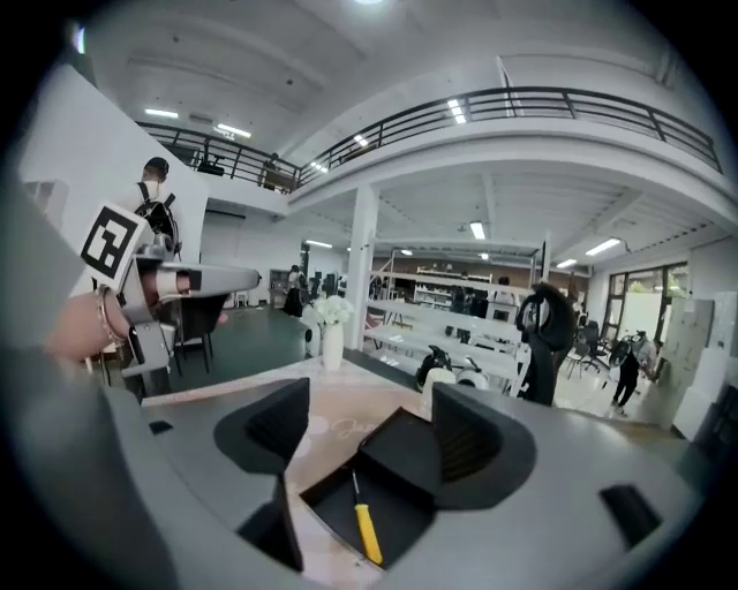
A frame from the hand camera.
Depth to the point at <242, 358>, please.
[a] 0.86m
[b] 3.89m
[c] 0.40m
[d] 1.83m
[d]
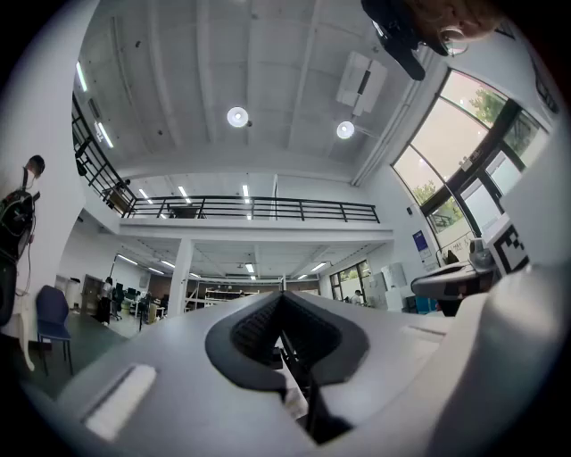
Depth to the point at <346, 178>, please.
[a] 7.75m
[b] 4.62m
[b]
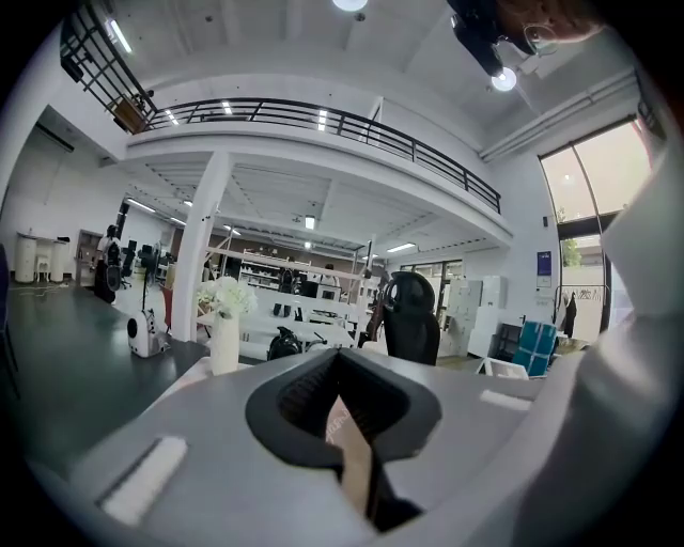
Depth to the point at <197, 268>, please.
[a] 0.81m
[b] 0.44m
[c] 1.52m
[c]
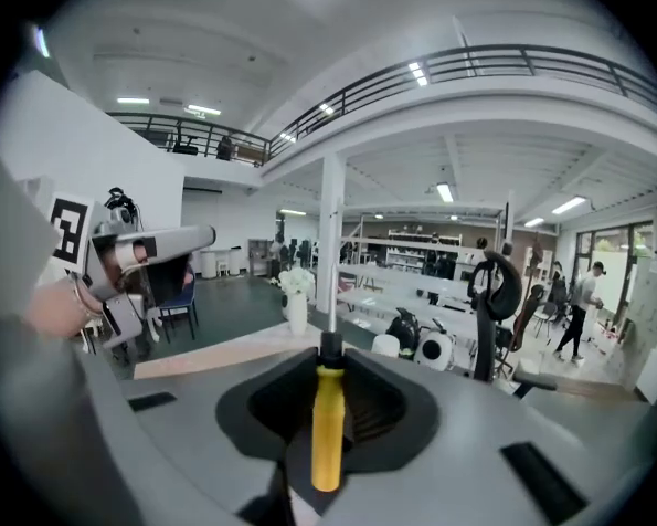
Depth to the point at <258, 263>, please.
[a] 5.31m
[b] 1.31m
[c] 2.64m
[d] 0.65m
[a]
